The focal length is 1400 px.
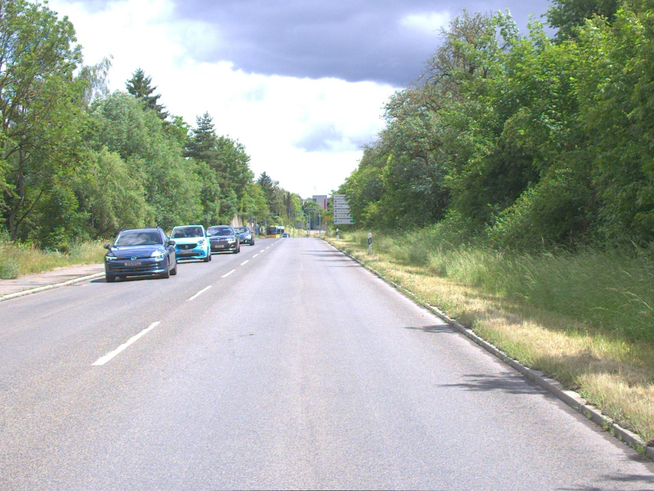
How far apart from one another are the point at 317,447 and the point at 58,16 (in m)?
50.8

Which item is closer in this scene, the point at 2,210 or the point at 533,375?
the point at 533,375

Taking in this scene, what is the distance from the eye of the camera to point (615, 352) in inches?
613

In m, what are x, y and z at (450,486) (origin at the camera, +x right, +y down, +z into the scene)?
(0.72, 1.41, 8.24)

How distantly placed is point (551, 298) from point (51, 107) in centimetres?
3996

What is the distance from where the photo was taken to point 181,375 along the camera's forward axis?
1392cm

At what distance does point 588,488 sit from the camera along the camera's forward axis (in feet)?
26.6

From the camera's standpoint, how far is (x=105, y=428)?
33.8ft

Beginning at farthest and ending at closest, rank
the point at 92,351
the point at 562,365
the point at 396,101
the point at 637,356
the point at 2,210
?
the point at 396,101 > the point at 2,210 > the point at 92,351 > the point at 637,356 > the point at 562,365

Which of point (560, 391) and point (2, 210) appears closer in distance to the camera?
point (560, 391)

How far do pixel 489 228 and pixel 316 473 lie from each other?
144ft

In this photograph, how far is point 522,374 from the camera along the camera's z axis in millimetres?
14262

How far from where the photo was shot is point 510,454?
930cm

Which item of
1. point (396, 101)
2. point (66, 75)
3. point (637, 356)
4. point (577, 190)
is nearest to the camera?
point (637, 356)

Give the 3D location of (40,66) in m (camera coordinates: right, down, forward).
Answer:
(-11.67, -7.25, 56.92)

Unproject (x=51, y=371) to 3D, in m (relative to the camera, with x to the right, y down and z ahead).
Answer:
(-2.81, 1.27, 14.27)

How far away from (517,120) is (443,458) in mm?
39679

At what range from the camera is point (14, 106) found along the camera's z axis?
197 feet

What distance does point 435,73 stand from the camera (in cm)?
6664

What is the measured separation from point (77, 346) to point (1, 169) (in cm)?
3670

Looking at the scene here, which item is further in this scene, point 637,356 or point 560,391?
point 637,356

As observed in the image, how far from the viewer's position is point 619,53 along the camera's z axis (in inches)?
1194

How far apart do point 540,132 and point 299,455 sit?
33.1 meters
